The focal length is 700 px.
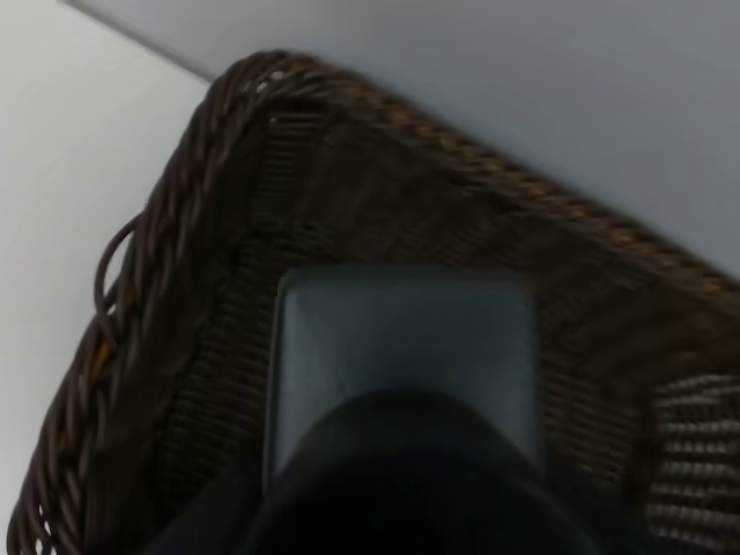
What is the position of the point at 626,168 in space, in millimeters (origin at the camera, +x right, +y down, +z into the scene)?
(134, -55, 368)

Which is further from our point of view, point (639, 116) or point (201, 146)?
point (639, 116)

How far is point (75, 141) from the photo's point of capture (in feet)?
0.995

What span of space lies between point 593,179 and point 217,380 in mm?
217

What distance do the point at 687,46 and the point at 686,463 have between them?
0.205 meters

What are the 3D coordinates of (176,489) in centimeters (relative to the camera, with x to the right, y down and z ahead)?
(-7.9, 8.8, 29.0)

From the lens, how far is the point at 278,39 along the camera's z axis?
0.336 metres

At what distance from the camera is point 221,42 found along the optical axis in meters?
0.335

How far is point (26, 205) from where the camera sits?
0.289 meters

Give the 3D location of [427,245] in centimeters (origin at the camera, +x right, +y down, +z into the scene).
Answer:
(3.0, -1.4, 35.7)

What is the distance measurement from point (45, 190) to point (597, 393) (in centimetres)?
29.1

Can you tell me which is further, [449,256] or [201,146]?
[449,256]

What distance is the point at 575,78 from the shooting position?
33.5 centimetres

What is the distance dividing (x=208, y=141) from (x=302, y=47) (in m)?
0.093

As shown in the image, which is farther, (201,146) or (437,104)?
(437,104)

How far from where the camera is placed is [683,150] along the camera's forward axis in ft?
1.167

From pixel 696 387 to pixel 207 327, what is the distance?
25.6 cm

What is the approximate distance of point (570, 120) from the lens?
35.2cm

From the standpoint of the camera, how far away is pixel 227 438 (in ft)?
0.997

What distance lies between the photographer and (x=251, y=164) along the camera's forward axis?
307mm

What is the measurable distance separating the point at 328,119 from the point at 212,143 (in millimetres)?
64
